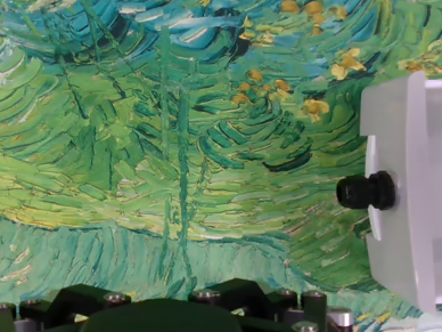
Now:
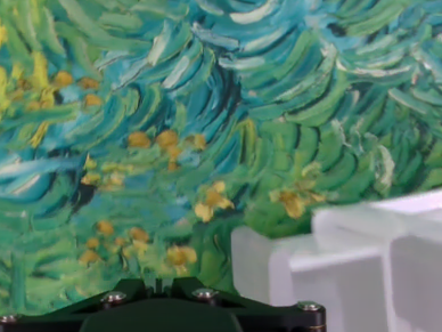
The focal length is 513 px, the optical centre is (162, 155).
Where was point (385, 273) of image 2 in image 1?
out of view
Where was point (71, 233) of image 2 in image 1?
[227, 77]
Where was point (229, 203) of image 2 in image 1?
[362, 67]
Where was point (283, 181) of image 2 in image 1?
[410, 53]
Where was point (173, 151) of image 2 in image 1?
[318, 18]
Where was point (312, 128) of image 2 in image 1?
[441, 10]
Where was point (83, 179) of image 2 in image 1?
[241, 35]
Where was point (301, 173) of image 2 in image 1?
[427, 48]
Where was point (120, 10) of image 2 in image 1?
out of view
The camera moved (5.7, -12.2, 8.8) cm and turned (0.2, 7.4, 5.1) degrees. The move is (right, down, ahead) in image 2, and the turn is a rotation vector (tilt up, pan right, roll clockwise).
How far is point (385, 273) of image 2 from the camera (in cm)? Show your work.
Same point in image 1: out of view, so can't triangulate
Estimated depth ≈ 29.5 cm
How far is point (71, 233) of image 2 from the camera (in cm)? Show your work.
Same point in image 1: (227, 77)
Lens distortion: small
Corrected for the turn = (227, 77) rotated by (-0.2, -7.4, -5.1) degrees = (153, 77)
Shift in y = 77 − 233 = -156 px
Pixels from centre = 77 − 155 = -78 px
Depth = (focal length × move down − pixels from centre × move ahead) / shift = (513 × (-12.2) − (-78) × 8.8) / (-156) = (-6258.6 − (-686.4)) / (-156) = -5572.2 / (-156) = 35.7 cm
